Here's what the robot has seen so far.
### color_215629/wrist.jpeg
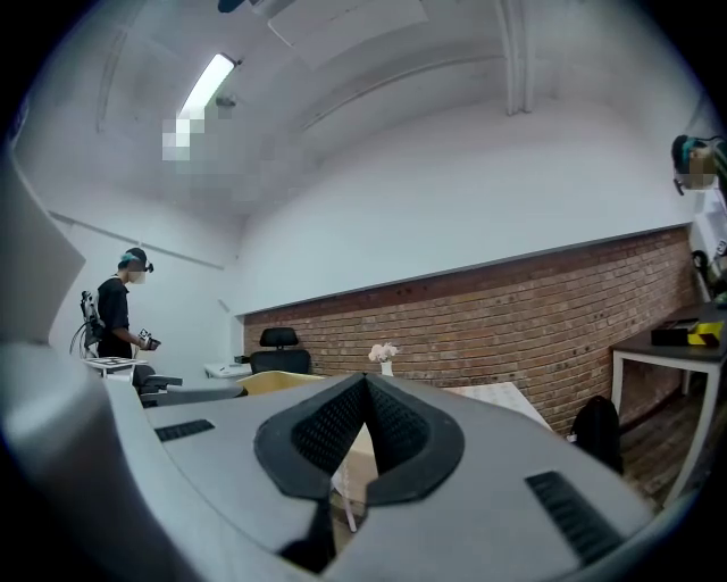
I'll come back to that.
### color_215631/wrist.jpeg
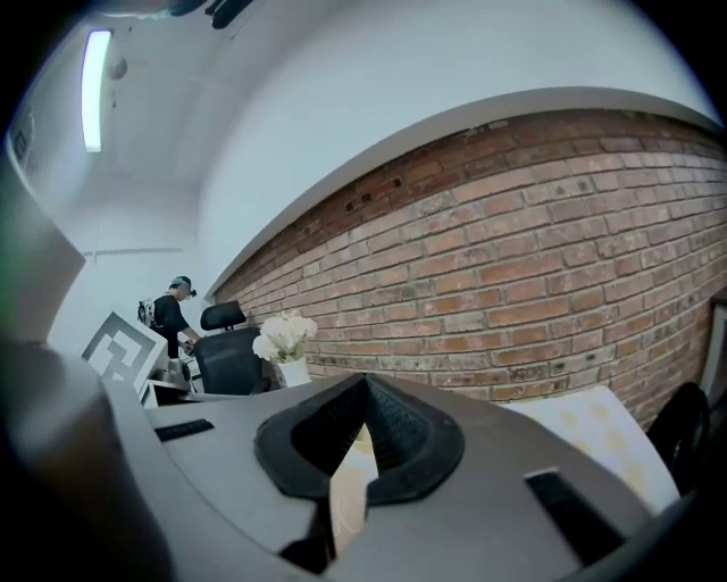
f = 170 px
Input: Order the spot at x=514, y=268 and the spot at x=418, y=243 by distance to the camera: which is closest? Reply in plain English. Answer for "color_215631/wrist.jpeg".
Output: That would be the spot at x=514, y=268.
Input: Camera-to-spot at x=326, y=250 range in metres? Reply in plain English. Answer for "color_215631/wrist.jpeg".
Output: The camera is 0.70 metres from the spot at x=326, y=250.
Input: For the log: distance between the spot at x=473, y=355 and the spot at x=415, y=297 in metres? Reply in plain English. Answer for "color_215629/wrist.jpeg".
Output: I get 0.55 metres.
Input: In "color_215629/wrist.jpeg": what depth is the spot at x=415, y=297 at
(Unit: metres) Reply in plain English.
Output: It's 1.21 metres away.
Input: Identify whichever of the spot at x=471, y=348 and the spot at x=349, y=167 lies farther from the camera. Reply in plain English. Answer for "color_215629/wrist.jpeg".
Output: The farther one is the spot at x=349, y=167.
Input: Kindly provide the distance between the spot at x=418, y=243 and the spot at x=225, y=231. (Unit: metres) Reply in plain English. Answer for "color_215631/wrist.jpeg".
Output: Around 1.34 metres.
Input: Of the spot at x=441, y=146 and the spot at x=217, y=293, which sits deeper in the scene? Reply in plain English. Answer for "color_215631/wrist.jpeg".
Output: The spot at x=217, y=293 is farther.
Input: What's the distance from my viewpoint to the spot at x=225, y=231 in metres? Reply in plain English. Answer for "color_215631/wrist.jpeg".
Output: Roughly 1.04 metres.
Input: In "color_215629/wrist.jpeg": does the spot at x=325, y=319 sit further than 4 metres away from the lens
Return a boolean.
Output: false
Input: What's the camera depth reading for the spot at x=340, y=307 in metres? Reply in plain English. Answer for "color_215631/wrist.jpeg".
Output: Its depth is about 0.69 metres.
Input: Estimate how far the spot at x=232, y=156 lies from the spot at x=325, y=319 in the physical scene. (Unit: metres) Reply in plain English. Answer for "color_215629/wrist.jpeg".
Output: The distance is about 2.47 metres.
